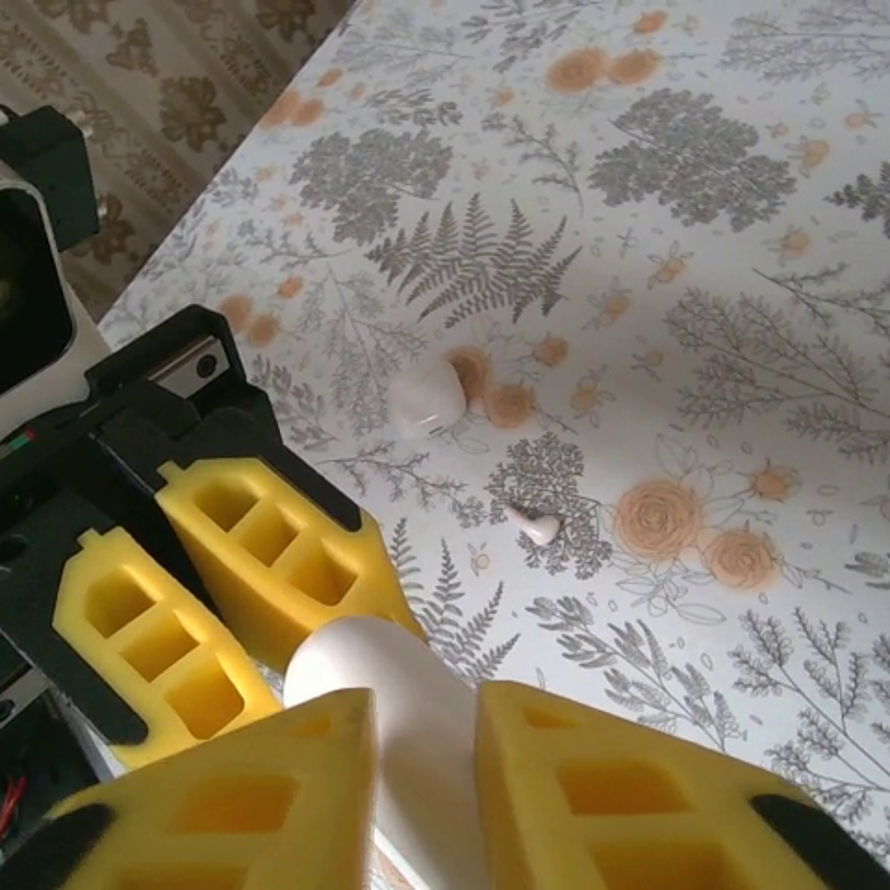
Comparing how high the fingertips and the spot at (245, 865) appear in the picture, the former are higher.
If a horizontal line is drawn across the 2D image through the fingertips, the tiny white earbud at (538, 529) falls above it.
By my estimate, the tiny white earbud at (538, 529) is 365 mm from the camera.
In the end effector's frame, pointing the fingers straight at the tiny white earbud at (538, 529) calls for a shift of 61 mm to the right and 122 mm down.
